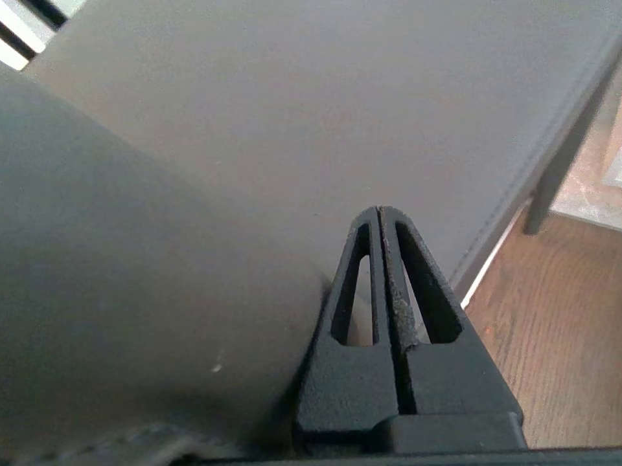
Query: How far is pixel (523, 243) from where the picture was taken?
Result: 28.7 inches.
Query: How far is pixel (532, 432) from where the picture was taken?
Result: 23.7 inches.
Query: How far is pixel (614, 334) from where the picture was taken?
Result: 24.2 inches.
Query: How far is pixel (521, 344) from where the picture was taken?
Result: 25.9 inches.
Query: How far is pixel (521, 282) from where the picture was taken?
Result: 27.6 inches.
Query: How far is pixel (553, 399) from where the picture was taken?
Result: 24.0 inches.
